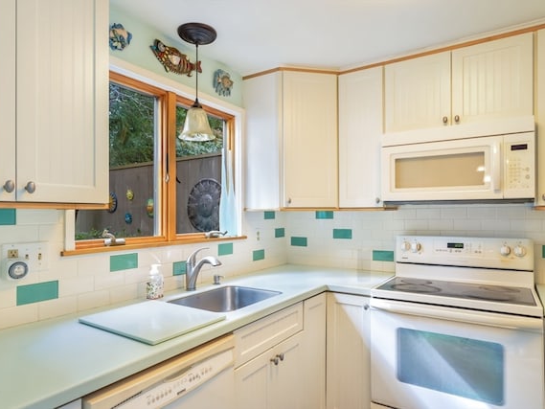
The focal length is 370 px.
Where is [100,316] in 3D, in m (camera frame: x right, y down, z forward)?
(-0.68, 0.44, 1.42)

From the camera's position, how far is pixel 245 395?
1.52m

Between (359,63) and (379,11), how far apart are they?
599 mm

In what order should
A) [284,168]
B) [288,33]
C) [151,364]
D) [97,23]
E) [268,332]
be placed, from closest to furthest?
[151,364] < [97,23] < [268,332] < [288,33] < [284,168]

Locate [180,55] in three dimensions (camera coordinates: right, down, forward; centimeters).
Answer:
(-52, -84, 204)

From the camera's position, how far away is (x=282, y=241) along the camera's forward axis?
9.58 ft

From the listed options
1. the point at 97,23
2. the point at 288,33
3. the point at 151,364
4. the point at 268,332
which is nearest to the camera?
the point at 151,364

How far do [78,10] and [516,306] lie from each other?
2114 mm

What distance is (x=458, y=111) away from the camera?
6.79ft

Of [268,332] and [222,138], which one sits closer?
[268,332]

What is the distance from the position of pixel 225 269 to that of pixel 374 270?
3.46 feet

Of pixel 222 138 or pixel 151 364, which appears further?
pixel 222 138

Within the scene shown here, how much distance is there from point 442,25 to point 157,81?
4.97 feet

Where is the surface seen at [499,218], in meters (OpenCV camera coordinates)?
(1.35, 0.09, 2.21)

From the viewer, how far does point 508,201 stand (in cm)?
197

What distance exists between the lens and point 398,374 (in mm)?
1892

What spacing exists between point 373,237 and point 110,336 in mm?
1878

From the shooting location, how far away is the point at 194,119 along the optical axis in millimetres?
1878

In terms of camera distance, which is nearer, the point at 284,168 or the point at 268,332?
the point at 268,332

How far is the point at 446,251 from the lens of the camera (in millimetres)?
2252

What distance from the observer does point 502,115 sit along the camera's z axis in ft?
6.42

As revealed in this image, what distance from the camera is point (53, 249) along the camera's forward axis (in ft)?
4.78

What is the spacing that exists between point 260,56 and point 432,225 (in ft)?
5.03
